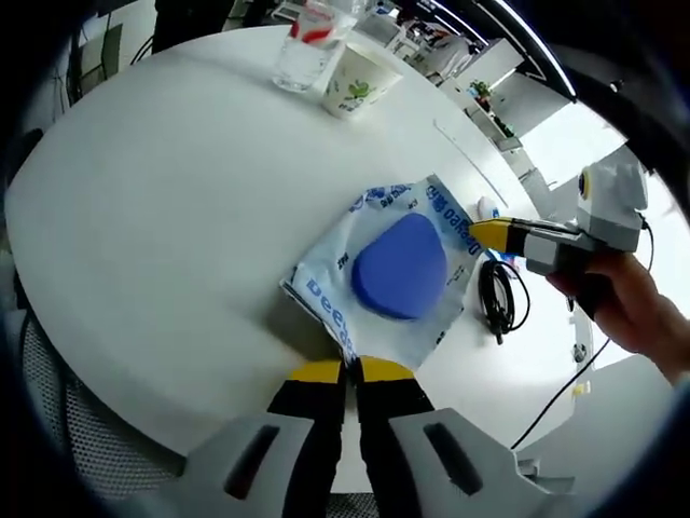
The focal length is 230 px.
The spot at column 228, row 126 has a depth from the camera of 0.145 m.
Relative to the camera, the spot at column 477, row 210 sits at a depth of 0.331 m.
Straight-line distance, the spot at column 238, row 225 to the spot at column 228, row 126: 0.096 m.
